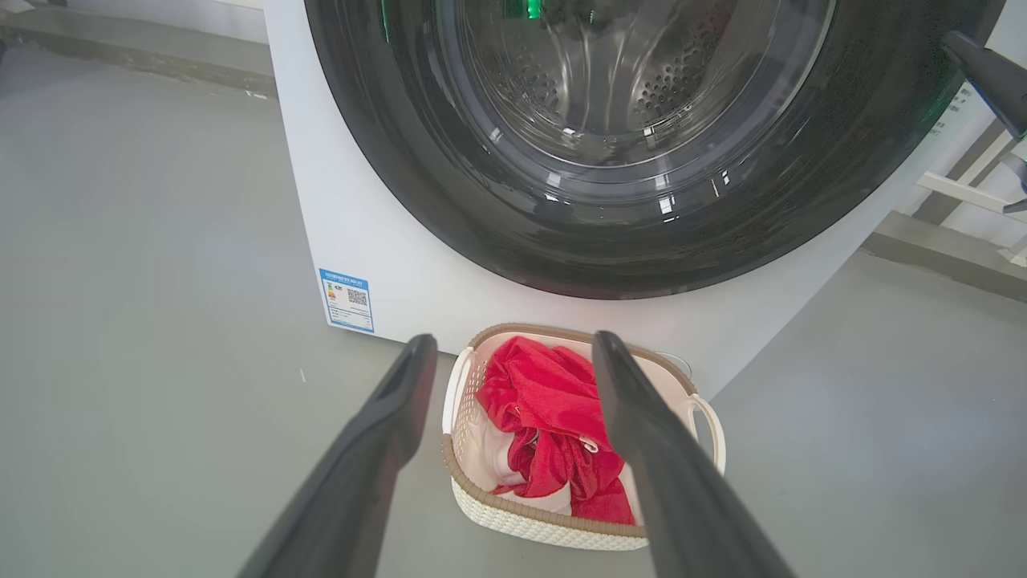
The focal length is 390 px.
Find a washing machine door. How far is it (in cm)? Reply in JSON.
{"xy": [418, 160], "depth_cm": 34.9}
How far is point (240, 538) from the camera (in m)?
0.397
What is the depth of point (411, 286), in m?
0.506
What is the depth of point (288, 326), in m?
0.597
